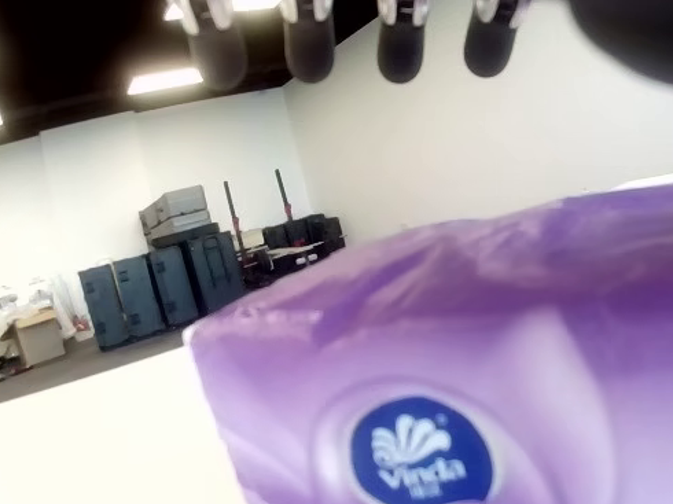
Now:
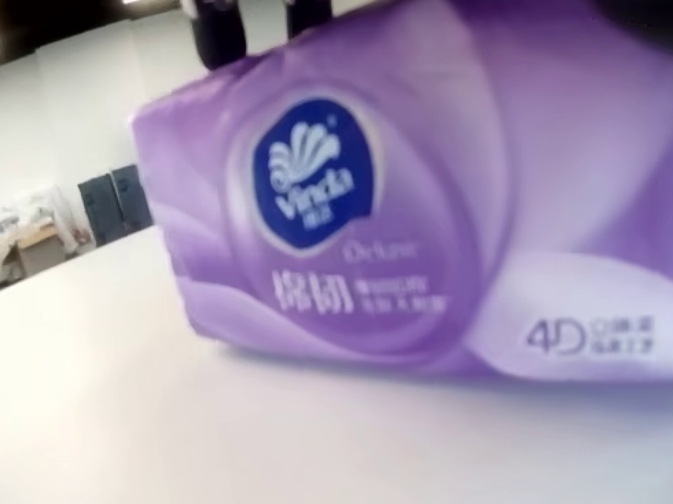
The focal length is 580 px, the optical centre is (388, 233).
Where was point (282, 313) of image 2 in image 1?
out of view
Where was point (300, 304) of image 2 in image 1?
out of view
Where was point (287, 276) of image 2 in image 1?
out of view
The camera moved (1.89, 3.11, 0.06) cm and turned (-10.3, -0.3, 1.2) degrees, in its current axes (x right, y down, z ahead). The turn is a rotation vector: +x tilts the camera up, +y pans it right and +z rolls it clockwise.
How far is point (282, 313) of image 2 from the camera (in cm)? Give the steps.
Same point in image 1: out of view, so can't triangulate
Depth by eye ~ 12.1 cm
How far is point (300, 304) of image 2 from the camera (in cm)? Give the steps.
Same point in image 1: out of view, so can't triangulate
Depth by eye ~ 11.6 cm
